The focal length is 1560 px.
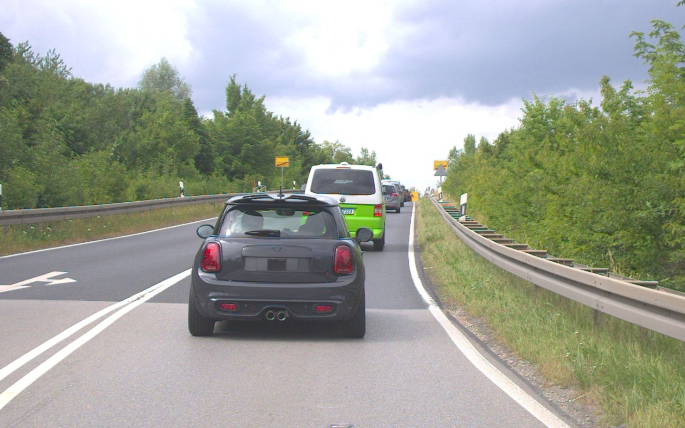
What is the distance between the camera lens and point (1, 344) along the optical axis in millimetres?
14398

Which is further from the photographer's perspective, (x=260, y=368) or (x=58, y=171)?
(x=58, y=171)

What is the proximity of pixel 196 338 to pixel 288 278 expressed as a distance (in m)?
1.22

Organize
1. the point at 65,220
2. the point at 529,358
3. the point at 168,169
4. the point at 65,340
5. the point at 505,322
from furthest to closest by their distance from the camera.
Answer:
the point at 168,169, the point at 65,220, the point at 505,322, the point at 65,340, the point at 529,358

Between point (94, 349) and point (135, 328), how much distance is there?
6.17 ft

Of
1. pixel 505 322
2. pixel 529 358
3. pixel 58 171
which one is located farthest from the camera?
pixel 58 171

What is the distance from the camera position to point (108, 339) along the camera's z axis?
1496 centimetres

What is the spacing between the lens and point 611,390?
1090cm

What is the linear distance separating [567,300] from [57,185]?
26223 mm

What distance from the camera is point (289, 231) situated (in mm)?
14572

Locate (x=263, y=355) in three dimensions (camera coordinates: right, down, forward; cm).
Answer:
(-70, 125, 1390)

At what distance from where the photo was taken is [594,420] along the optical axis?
10180mm

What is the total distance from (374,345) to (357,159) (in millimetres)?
20188

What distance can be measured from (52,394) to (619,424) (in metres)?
4.01

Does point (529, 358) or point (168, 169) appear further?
point (168, 169)

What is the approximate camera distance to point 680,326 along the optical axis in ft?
35.0

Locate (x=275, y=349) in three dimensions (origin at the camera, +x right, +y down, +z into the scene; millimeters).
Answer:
(-615, 1244, 14372)

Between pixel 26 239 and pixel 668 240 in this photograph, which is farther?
pixel 26 239

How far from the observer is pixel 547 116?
162ft

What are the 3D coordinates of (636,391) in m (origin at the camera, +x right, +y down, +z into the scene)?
(1.99, 1.19, 10.54)

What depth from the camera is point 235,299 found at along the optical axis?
47.6 feet

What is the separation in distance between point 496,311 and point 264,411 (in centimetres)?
811

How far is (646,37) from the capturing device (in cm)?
1972
